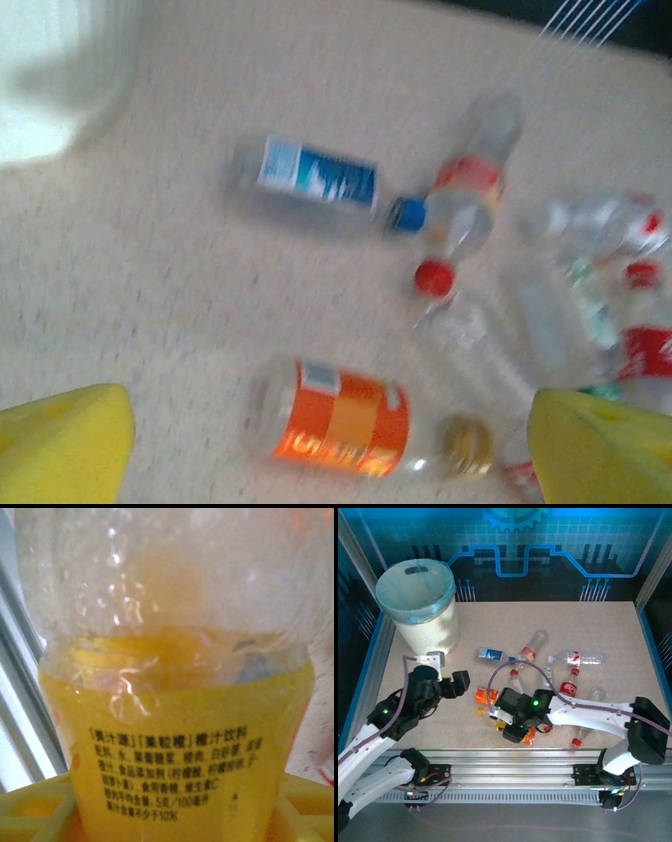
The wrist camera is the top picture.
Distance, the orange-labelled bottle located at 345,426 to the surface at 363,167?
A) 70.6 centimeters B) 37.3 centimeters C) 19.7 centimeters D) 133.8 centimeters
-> C
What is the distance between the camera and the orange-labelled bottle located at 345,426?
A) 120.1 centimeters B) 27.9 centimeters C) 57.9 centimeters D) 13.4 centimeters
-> B
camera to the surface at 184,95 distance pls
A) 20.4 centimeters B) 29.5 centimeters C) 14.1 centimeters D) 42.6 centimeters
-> D
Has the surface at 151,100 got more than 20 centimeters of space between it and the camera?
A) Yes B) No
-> A
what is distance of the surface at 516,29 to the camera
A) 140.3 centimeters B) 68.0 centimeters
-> B
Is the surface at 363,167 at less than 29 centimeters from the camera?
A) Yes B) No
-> B
